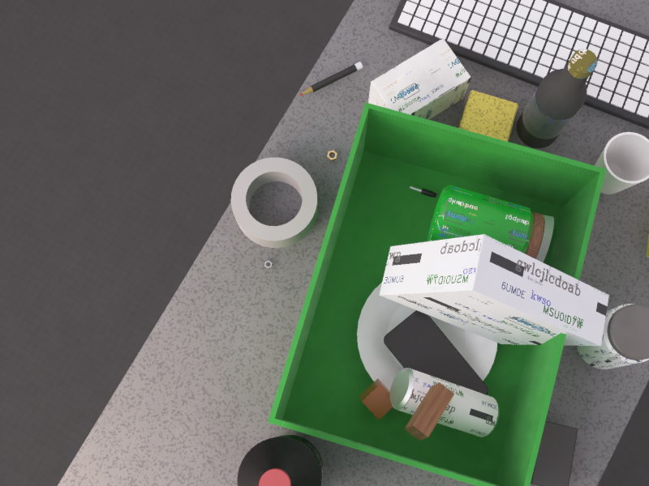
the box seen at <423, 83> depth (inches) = 45
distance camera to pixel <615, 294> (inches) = 46
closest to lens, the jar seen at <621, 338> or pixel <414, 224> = jar seen at <621, 338>
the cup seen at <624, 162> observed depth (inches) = 47
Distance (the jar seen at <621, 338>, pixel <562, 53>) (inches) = 17
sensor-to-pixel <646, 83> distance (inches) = 48
